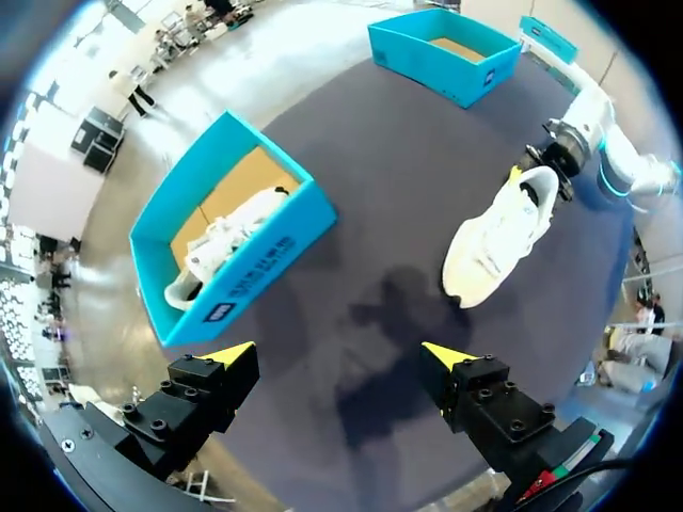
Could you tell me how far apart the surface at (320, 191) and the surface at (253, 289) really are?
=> 0.205 m
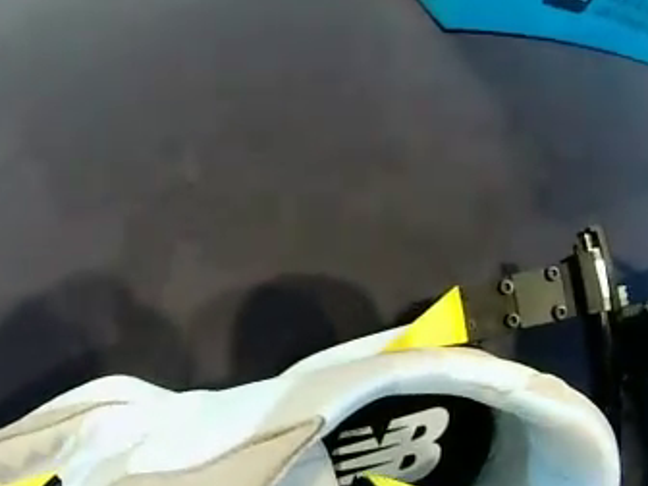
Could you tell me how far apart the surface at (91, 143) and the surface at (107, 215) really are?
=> 0.047 m
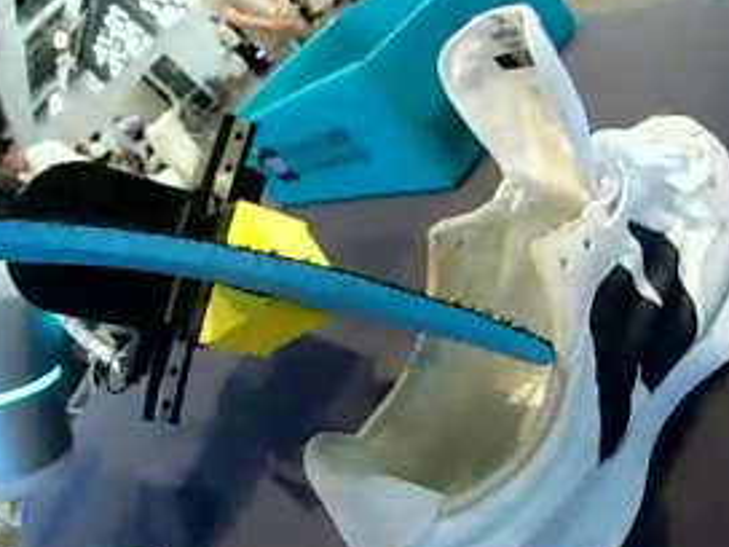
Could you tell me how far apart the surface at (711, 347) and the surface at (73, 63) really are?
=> 7.871 m
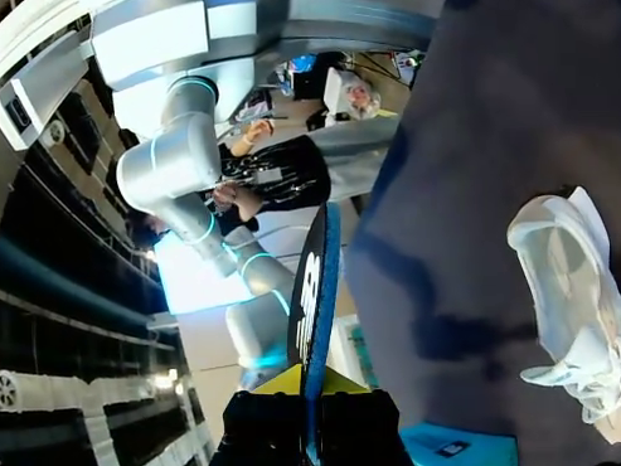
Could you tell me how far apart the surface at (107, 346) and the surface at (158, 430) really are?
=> 2.733 m
